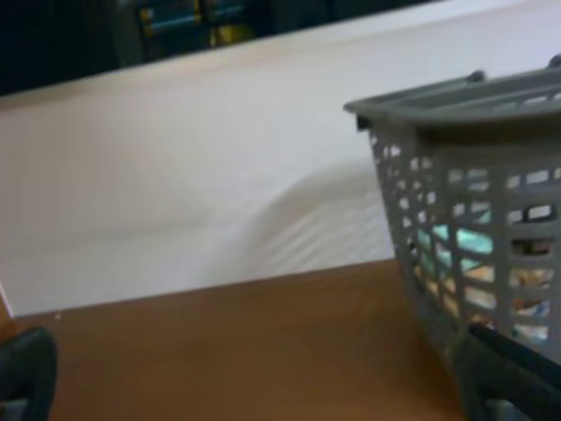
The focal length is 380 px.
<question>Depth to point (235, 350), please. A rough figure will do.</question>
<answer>49 cm</answer>
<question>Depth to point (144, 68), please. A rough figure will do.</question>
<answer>58 cm</answer>
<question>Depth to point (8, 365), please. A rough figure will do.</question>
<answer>7 cm</answer>
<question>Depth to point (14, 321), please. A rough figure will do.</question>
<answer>68 cm</answer>
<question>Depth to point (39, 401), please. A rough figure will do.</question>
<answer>7 cm</answer>
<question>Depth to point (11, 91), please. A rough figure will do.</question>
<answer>62 cm</answer>
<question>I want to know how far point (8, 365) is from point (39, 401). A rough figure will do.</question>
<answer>1 cm</answer>
